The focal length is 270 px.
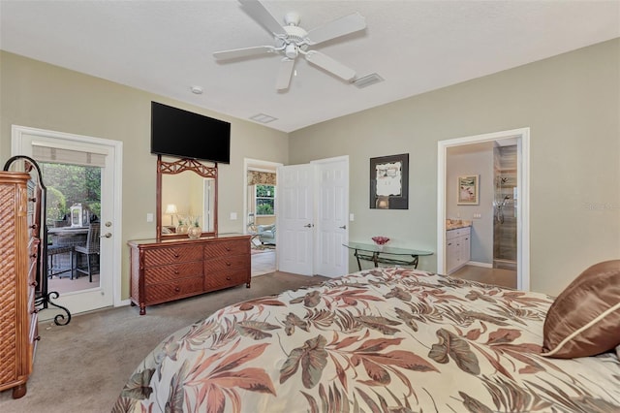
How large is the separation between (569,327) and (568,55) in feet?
10.0

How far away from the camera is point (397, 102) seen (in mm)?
3846

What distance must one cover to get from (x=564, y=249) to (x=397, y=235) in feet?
5.73

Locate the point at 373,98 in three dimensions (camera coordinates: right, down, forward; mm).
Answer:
(888, -1512, 3750)

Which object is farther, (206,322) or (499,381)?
(206,322)

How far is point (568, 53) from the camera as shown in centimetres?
263

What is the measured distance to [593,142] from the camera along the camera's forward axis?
254 cm

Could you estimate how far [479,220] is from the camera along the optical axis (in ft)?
18.9

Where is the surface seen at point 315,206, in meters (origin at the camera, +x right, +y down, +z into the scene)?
(0.10, -0.01, 4.81)

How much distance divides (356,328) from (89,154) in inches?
142

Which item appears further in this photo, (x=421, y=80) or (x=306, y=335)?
(x=421, y=80)

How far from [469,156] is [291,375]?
6384 mm

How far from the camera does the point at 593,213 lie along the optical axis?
99.7 inches

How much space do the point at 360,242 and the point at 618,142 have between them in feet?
9.65

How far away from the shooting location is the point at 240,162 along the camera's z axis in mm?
4594

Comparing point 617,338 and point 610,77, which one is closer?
point 617,338

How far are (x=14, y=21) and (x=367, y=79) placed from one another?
3249 mm

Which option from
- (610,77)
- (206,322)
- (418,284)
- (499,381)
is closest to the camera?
(499,381)

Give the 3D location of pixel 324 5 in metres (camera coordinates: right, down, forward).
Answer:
(0.10, -1.50, 2.00)

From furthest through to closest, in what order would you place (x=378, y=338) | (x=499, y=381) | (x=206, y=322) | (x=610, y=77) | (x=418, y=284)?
(x=610, y=77) > (x=418, y=284) > (x=206, y=322) > (x=378, y=338) > (x=499, y=381)

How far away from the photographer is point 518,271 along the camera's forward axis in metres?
2.95

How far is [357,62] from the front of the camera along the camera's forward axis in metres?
2.79

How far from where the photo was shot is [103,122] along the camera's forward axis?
3.21m
